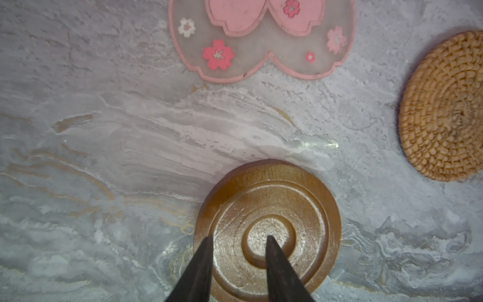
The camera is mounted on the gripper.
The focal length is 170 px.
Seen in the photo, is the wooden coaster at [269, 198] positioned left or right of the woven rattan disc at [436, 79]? left
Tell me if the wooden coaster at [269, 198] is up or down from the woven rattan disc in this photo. down
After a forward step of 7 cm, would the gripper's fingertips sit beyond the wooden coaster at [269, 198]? yep
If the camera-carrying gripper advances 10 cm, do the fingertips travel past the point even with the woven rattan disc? yep
